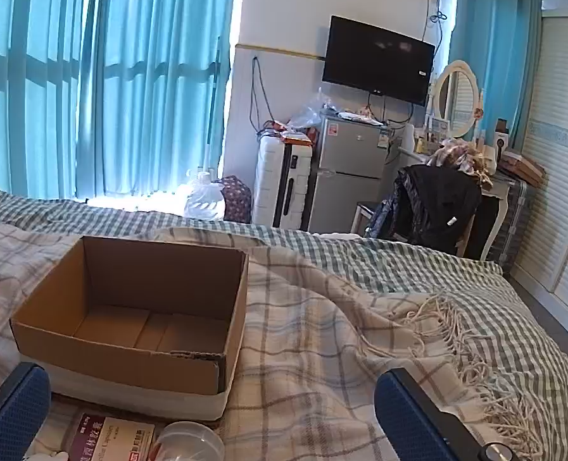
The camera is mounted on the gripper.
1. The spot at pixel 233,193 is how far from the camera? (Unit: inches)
roughly 88.5 inches
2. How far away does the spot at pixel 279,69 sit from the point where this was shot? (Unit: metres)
roughly 2.301 metres
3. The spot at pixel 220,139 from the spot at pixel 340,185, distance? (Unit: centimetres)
roughly 86.4 centimetres
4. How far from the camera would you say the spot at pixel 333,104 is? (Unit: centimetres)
roughly 237.5 centimetres
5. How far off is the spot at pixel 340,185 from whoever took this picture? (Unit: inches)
roughly 87.3 inches
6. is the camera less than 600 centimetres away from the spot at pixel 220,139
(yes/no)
yes
